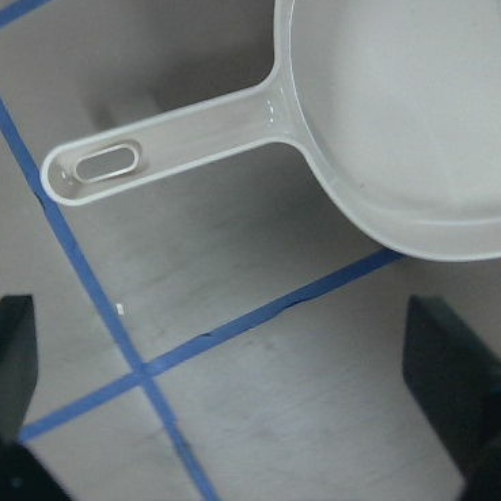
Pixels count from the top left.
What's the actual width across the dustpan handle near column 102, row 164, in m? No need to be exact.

0.03 m

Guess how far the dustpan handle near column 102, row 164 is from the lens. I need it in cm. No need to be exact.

37 cm

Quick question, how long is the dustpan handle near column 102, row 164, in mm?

140 mm

